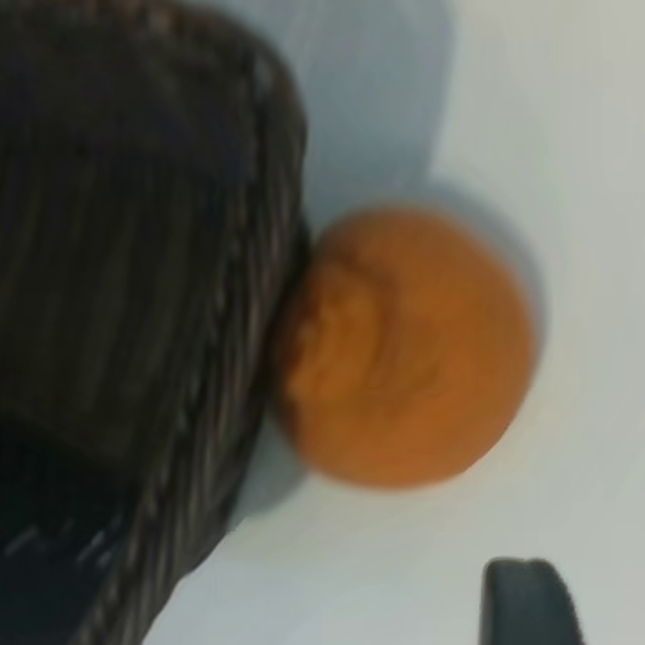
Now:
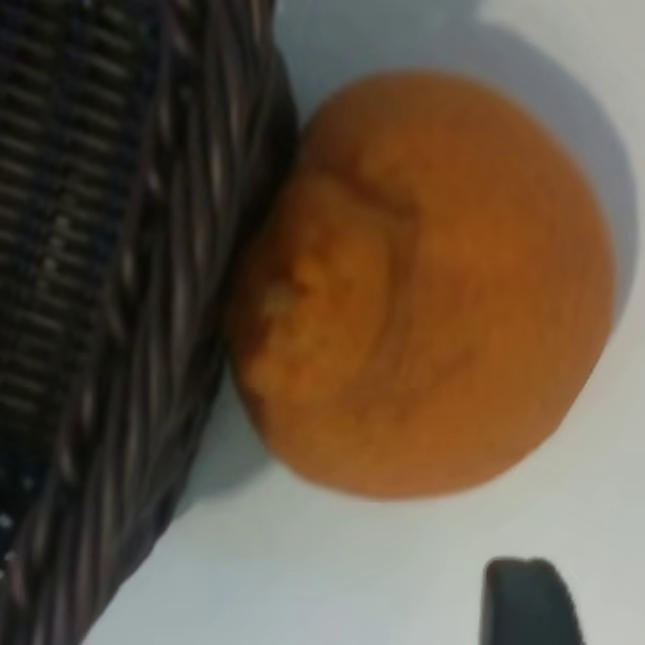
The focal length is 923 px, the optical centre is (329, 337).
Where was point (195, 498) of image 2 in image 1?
[236, 532]
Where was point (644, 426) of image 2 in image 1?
[561, 447]
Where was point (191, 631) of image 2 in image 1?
[234, 640]
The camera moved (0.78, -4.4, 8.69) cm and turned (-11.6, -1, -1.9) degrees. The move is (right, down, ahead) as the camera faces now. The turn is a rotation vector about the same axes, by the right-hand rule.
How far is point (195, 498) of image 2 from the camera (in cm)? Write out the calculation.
Match in image 1: (236, 532)
Lens distortion: small
Corrected for the turn = (236, 532) rotated by (11.6, 1, 1.9) degrees = (251, 339)
Parallax in y = 339 - 498 = -159 px
Pixels from centre = 339 - 337 = 2 px
Depth = (focal length * move down - pixels from centre * move ahead) / parallax = (923 * (-4.4) - 2 * 8.69) / (-159) = (-4061.2 - 17.38) / (-159) = -4078.58 / (-159) = 25.7 cm
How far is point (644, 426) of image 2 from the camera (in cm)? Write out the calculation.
Match in image 1: (561, 447)
Lens distortion: small
Corrected for the turn = (561, 447) rotated by (11.6, 1, 1.9) degrees = (577, 267)
Parallax in y = 267 - 426 = -159 px
Pixels from centre = 267 - 337 = -70 px
Depth = (focal length * move down - pixels from centre * move ahead) / parallax = (923 * (-4.4) - (-70) * 8.69) / (-159) = (-4061.2 - (-608.3)) / (-159) = -3452.9 / (-159) = 21.7 cm
